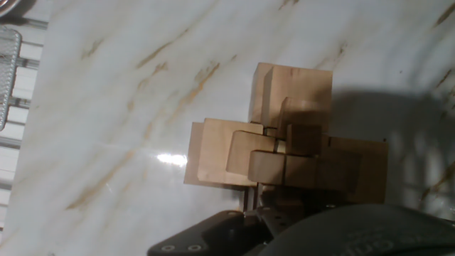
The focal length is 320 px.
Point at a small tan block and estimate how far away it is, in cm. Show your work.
Position in the image: (249, 141)
Opposite edges: (245, 175), (254, 133)
Size in pixels = √((254 − 245)² + (175 − 133)²) = 43 px
True size ≈ 3.0 cm
Distance from the camera = focal length × true size ÷ size in pixels = 320 × 3.0 ÷ 43 = 22.3 cm
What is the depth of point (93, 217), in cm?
35.2
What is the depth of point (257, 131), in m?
0.25
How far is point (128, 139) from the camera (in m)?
0.36
